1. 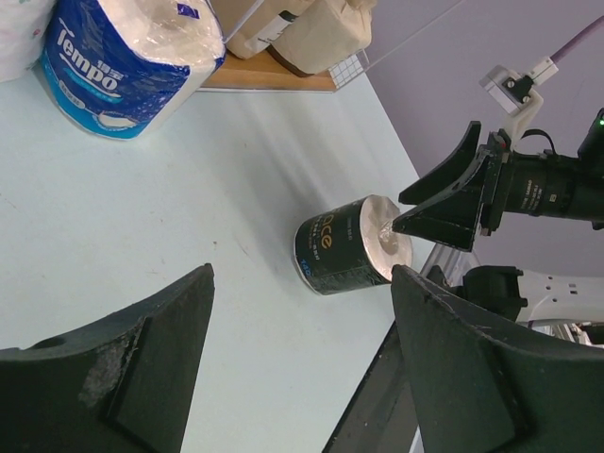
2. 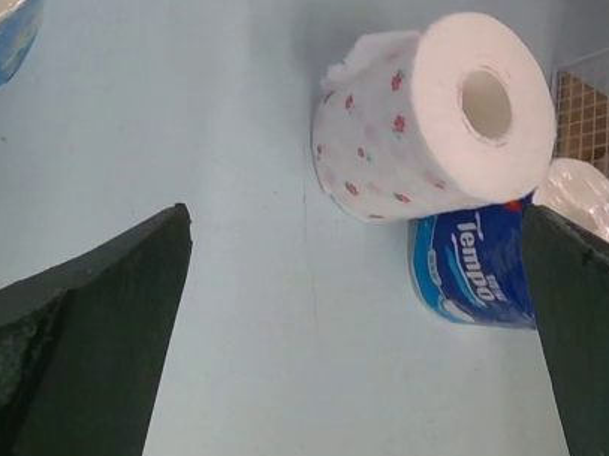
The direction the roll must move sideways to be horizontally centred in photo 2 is left.
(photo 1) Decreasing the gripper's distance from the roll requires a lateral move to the left.
